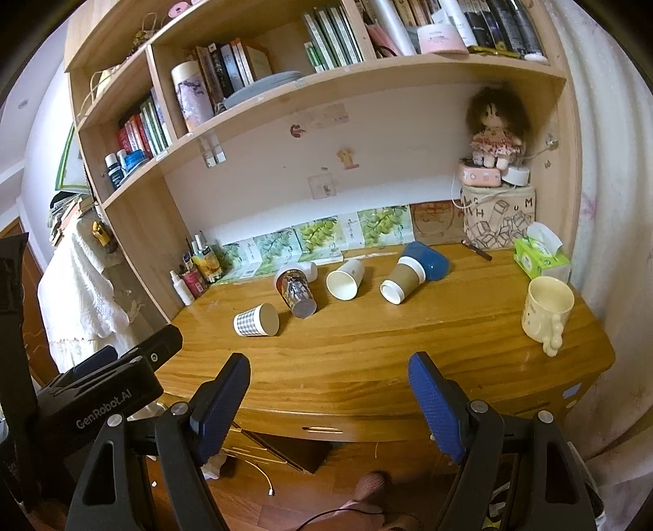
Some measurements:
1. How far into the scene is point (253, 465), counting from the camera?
921 mm.
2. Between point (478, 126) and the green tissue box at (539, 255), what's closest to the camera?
The green tissue box at (539, 255).
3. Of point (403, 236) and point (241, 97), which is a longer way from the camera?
Point (403, 236).
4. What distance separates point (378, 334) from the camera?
454 mm.
